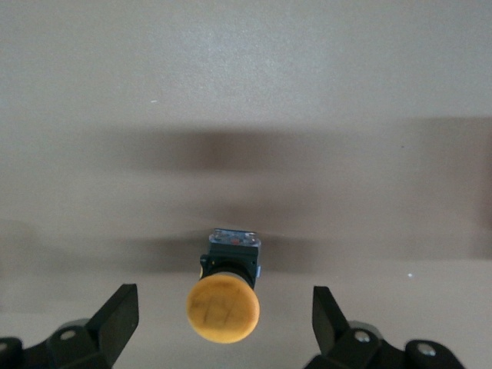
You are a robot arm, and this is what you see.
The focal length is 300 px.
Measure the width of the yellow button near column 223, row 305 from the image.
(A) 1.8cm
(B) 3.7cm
B
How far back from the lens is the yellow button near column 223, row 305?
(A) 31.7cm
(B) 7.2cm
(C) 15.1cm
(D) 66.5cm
C
